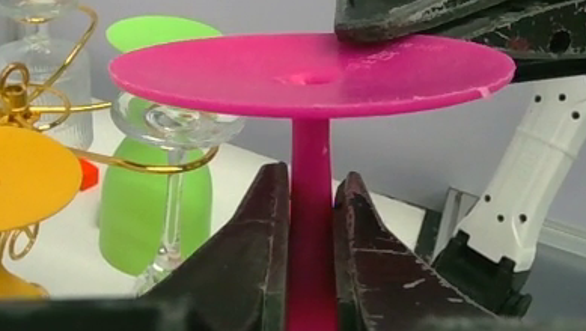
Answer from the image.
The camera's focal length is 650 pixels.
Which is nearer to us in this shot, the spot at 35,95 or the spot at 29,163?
the spot at 29,163
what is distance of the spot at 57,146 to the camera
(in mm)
about 296 millimetres
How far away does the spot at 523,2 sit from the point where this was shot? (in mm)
about 182 millimetres
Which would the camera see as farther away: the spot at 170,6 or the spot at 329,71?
the spot at 170,6
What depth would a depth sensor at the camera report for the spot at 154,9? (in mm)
about 970 millimetres
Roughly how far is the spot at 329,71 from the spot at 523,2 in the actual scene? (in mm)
about 87 millimetres
